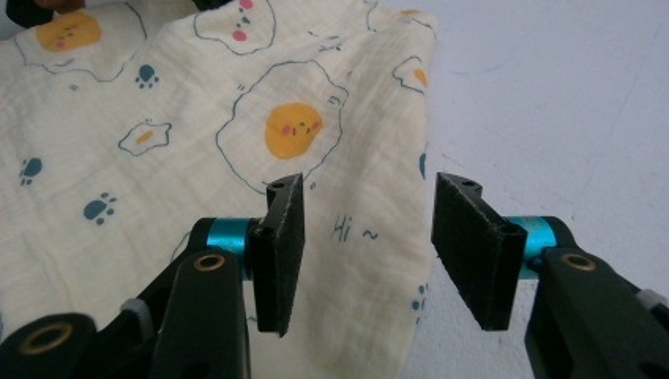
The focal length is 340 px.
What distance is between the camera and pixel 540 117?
196 millimetres

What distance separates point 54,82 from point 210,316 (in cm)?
24.2

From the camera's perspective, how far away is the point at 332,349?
127 millimetres

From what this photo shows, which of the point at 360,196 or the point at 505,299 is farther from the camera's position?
the point at 360,196

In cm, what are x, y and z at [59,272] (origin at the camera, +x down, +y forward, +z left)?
(3.5, 14.4, 11.7)

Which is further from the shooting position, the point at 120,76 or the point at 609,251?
the point at 120,76

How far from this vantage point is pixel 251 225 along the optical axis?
80 millimetres

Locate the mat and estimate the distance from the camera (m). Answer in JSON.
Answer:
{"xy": [374, 131], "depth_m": 0.171}

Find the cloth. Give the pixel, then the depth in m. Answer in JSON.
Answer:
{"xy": [196, 119], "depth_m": 0.196}

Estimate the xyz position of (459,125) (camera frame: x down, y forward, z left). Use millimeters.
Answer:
(-36, 192, -71)

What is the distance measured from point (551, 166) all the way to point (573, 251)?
126 millimetres

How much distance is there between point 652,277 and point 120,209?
237 mm

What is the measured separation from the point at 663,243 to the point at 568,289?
0.462ft

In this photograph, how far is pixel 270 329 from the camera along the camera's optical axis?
0.248 ft

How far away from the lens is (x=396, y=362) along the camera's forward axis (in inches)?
4.78

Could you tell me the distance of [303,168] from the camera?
17.6cm

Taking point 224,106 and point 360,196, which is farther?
point 224,106

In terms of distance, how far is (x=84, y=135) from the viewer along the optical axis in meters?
0.190

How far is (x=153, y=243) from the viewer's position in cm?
15.1
